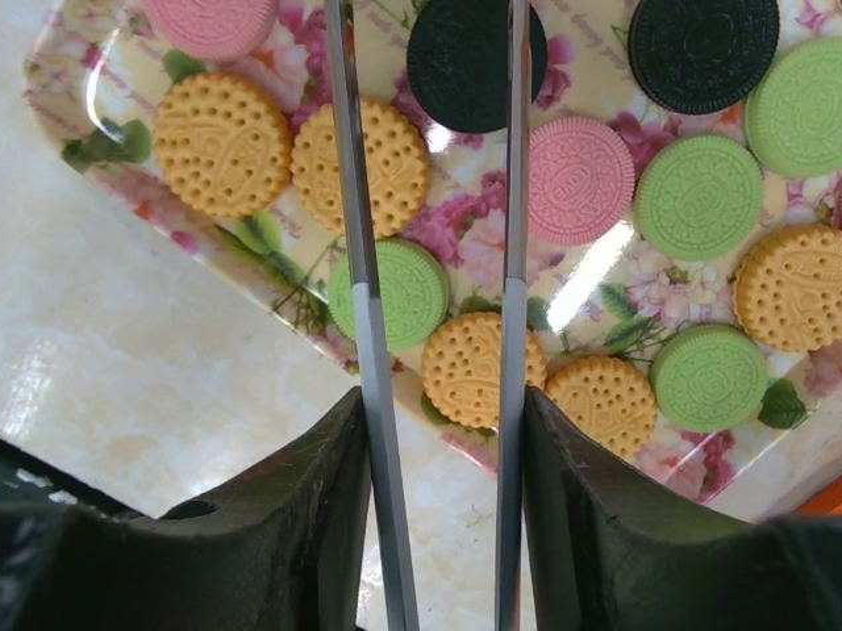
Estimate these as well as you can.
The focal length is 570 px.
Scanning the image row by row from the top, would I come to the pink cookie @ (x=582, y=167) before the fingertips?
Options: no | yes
yes

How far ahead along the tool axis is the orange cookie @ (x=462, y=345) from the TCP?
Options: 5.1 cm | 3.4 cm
5.1 cm

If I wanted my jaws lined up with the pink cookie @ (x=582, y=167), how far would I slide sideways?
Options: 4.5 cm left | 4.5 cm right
4.5 cm right

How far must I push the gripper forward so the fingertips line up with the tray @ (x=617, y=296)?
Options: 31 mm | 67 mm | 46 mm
67 mm

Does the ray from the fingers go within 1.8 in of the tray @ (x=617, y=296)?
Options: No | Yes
No

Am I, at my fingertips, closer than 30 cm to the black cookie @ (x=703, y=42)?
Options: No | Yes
Yes

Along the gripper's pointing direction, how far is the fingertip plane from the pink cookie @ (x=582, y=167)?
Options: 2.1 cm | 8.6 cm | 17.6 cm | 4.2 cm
8.6 cm

